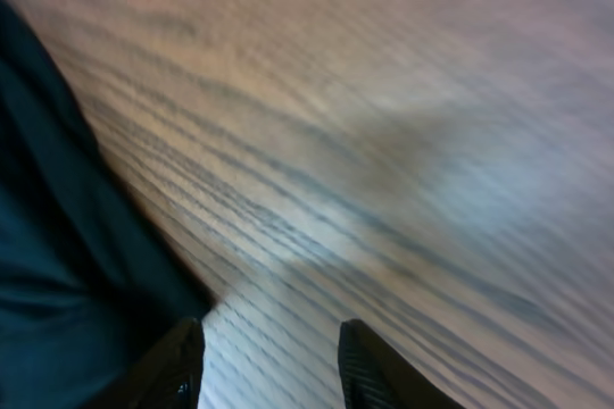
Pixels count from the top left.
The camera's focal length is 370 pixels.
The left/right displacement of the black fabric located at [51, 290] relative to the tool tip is 4 inches to the left.
